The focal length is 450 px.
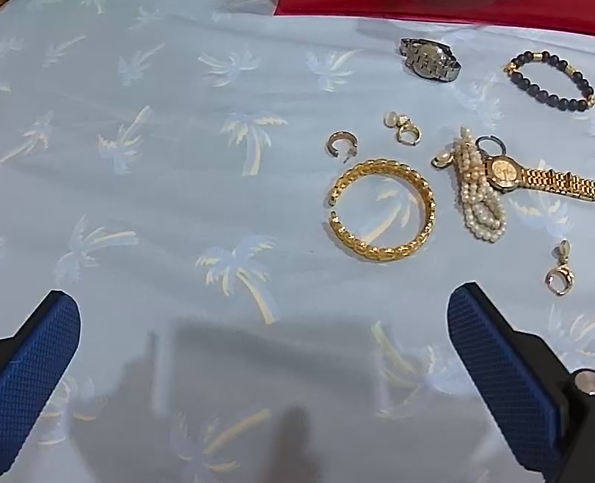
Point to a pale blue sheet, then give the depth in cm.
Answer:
(112, 137), 28.7 cm

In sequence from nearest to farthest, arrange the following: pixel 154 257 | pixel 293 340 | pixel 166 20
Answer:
pixel 293 340 → pixel 154 257 → pixel 166 20

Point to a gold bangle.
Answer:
(382, 209)

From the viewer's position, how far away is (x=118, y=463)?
18.1 cm

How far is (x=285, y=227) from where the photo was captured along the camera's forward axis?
0.240 meters

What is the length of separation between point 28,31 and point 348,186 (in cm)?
39.8

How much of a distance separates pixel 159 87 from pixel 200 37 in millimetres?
67

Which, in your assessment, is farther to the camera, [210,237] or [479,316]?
[210,237]

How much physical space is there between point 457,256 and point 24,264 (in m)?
0.246

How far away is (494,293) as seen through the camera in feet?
0.689

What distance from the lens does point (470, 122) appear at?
267 mm

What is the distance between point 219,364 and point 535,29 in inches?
13.49

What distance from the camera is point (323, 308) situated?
216mm

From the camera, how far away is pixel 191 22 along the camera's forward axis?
35.6cm

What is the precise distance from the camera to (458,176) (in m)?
0.247

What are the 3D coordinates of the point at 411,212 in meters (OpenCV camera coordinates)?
(0.062, -0.014, 0.239)

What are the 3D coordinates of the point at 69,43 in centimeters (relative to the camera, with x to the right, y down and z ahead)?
(-21.9, -18.3, 36.1)

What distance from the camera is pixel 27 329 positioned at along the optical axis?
0.088 meters

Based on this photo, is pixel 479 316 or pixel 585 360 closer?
pixel 479 316
